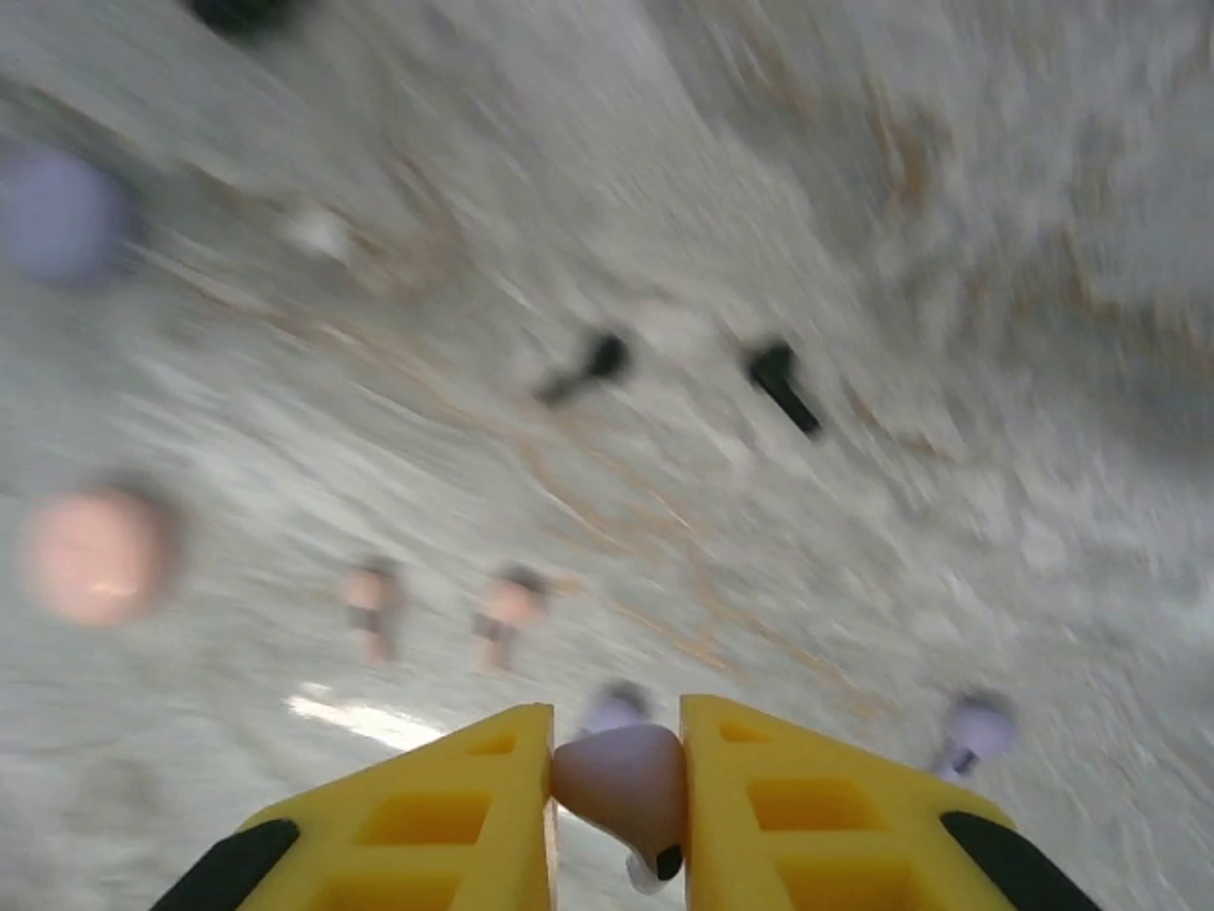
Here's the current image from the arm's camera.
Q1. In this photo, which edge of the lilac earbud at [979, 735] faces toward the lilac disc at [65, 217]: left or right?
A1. left

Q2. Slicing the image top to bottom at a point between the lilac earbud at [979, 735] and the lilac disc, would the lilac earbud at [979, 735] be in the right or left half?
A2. right

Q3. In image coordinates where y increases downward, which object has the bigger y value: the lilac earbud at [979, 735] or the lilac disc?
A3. the lilac earbud

